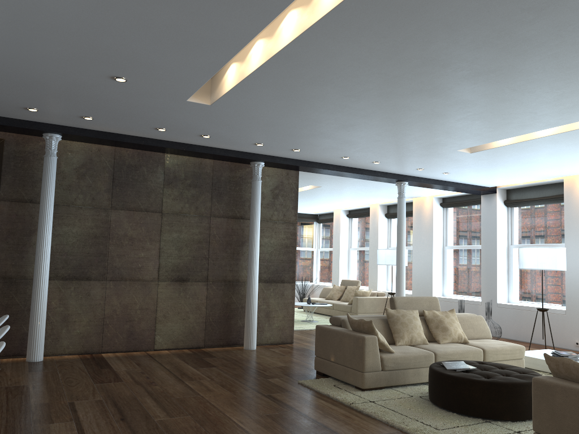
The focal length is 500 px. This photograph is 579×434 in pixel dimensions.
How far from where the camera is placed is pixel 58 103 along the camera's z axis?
18.2 feet

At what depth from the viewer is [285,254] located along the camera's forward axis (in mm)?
8343

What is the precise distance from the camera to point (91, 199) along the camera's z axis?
697 centimetres

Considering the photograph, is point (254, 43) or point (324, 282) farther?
point (324, 282)

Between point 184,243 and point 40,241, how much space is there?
198cm

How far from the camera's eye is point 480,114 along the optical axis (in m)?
5.43

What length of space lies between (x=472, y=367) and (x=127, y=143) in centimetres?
512

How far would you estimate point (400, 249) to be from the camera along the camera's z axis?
9143mm

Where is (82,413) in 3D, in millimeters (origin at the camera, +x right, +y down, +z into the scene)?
(-1754, 1667, 4255)

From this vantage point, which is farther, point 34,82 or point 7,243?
point 7,243

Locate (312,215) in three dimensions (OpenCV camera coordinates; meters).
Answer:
(0.77, -0.07, 16.84)

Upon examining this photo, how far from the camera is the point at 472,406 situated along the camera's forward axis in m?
4.43

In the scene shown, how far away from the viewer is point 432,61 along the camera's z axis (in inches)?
160

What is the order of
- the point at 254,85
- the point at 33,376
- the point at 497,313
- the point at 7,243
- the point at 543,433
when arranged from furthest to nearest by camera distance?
1. the point at 497,313
2. the point at 7,243
3. the point at 33,376
4. the point at 254,85
5. the point at 543,433

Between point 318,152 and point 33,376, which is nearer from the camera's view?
point 33,376

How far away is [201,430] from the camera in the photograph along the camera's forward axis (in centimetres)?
393

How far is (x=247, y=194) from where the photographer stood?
809 centimetres

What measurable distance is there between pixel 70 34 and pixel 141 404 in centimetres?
320

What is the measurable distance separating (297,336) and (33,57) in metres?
6.47

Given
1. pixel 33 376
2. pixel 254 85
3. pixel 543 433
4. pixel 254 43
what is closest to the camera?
pixel 543 433

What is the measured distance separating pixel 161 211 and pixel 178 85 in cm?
297

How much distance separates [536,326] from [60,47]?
8.90 metres

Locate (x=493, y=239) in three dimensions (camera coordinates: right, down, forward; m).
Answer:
(4.16, 0.45, 10.21)
